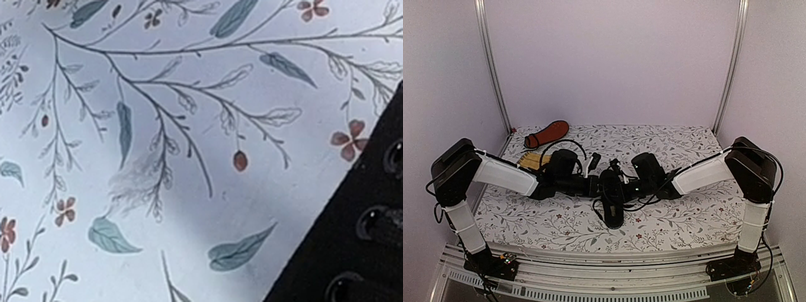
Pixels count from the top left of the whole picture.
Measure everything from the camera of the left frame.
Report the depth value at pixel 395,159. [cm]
10.4 centimetres
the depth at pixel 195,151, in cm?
19.2 centimetres
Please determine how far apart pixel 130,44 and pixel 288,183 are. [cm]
12.1 centimetres
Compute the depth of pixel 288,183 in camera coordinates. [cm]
16.4 centimetres
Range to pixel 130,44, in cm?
24.3 centimetres
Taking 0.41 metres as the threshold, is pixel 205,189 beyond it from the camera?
no
